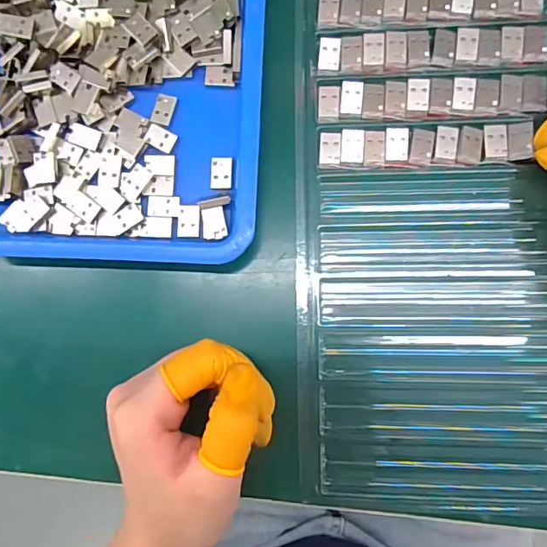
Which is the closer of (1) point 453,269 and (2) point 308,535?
(1) point 453,269

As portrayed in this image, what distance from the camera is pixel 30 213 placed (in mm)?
280

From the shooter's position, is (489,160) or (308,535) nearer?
(489,160)

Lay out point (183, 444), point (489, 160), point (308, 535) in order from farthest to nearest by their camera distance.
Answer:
point (308, 535)
point (489, 160)
point (183, 444)

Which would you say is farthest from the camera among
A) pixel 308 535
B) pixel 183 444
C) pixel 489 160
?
pixel 308 535

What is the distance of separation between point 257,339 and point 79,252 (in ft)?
0.37

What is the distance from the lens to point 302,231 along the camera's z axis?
0.944 feet

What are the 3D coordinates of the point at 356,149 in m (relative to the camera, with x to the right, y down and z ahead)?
(0.046, -0.069, 0.285)

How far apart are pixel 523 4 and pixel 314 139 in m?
0.14

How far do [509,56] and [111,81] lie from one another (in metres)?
0.22

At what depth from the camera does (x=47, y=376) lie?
0.28 meters

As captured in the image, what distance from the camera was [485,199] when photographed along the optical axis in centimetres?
28.4

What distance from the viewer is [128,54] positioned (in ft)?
0.94

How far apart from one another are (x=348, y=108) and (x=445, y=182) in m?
0.07

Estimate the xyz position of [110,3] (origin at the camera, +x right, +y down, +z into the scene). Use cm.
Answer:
(-9.7, -16.0, 29.2)

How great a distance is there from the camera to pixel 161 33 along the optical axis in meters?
0.28

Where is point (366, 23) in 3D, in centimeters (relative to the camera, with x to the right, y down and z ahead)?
(5.3, -14.4, 29.2)

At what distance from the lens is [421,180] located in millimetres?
286

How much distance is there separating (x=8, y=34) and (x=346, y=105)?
7.83 inches

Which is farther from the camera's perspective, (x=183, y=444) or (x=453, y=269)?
(x=453, y=269)

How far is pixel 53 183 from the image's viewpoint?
0.28 m

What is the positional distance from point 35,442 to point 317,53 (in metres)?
0.27

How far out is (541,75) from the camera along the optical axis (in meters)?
0.28
